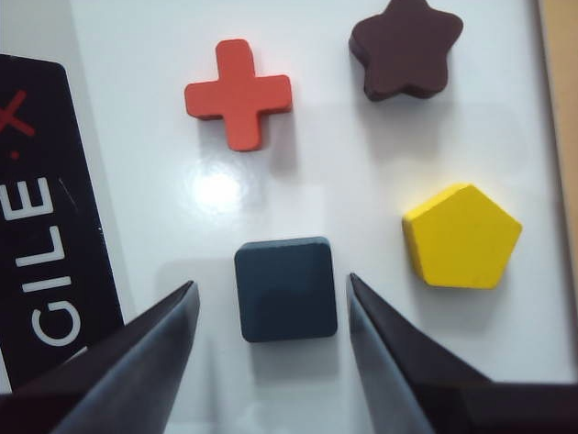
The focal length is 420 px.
The camera is separated from the spot at (125, 126) by 16.0 cm.
The z-distance from the camera to the spot at (553, 319) is 15.3 cm.
From the lens, the spot at (505, 281) is about 15.5 cm away.
The distance from the camera to the spot at (478, 309) comes out to 15.8 cm.
The range from the camera to the spot at (340, 362) is 16.7 cm.
The distance between the lens and the spot at (324, 216) is 15.9 cm.
